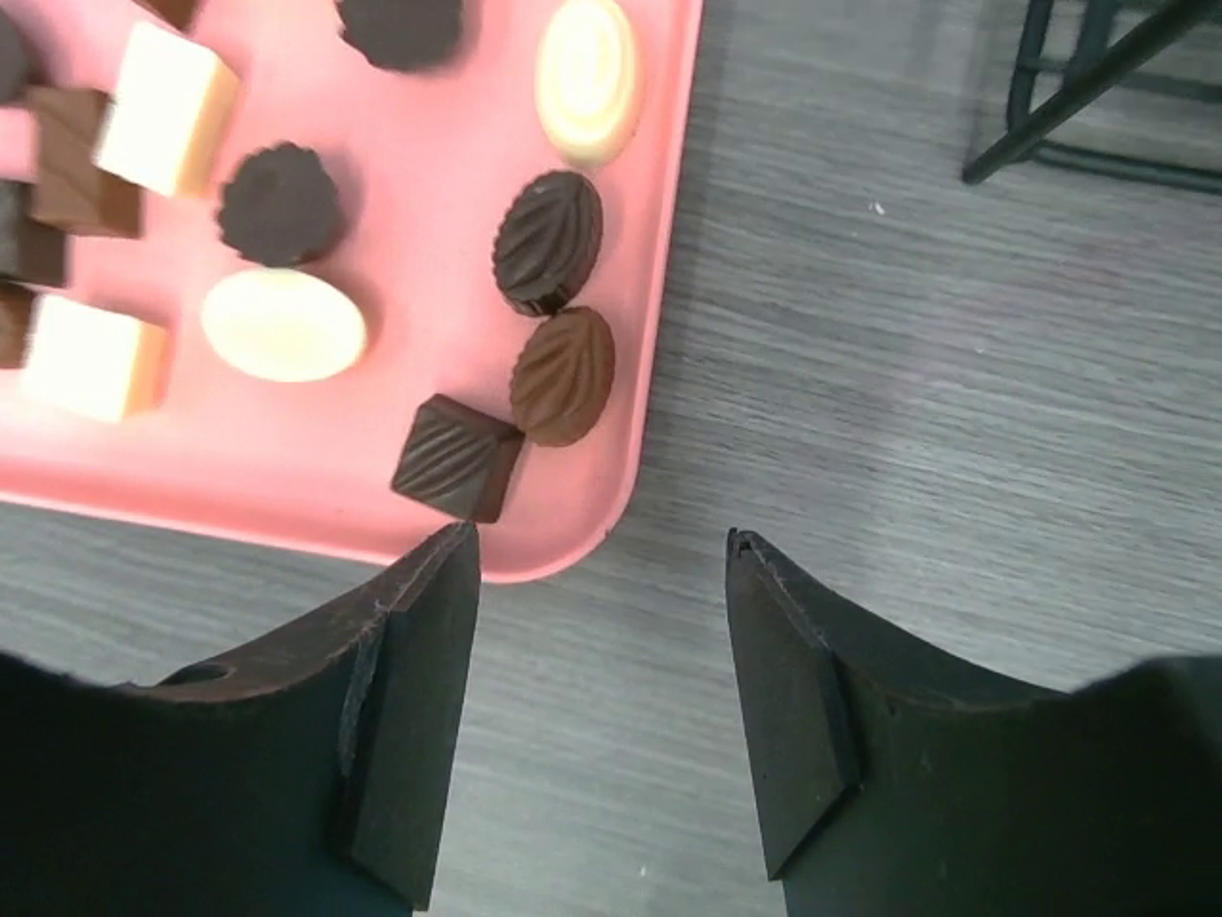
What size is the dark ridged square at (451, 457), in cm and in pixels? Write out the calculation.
Real size: about 2.6 cm
Endpoints: (407, 440), (509, 479)
Size in pixels = sqrt((509 - 407)^2 + (479 - 440)^2) = 109 px
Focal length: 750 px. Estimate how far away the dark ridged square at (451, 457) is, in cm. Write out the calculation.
Depth = focal length * real size / size in pixels = 750 * 2.6 / 109 = 17.9 cm
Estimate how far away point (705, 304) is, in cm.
18.6
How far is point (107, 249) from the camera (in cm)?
20.0
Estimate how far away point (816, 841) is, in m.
0.08
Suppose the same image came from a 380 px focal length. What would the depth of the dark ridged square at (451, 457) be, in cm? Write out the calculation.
Depth = focal length * real size / size in pixels = 380 * 2.6 / 109 = 9.1 cm
